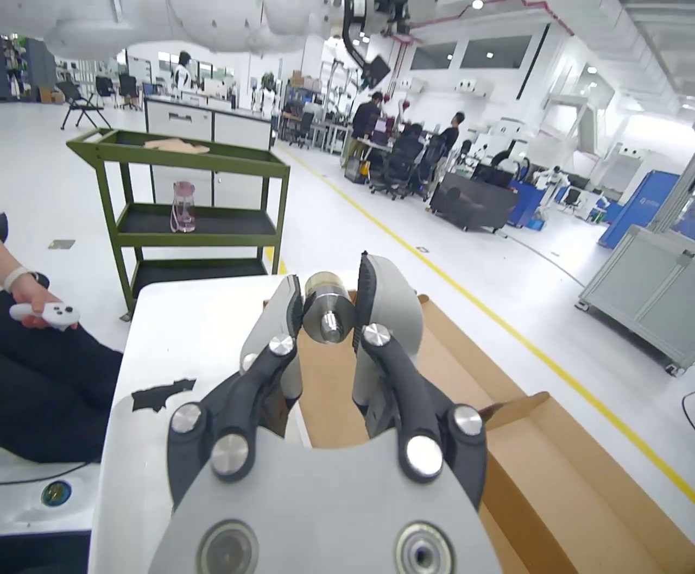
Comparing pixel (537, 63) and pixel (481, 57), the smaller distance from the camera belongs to pixel (537, 63).
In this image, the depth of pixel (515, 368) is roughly 1.4 meters.
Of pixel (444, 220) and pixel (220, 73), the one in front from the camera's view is pixel (444, 220).
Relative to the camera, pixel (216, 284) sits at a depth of 0.6 meters.
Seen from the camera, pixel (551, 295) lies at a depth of 2.3 meters.
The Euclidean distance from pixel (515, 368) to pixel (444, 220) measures 2.7 meters.
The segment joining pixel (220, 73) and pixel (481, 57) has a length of 5.1 meters.
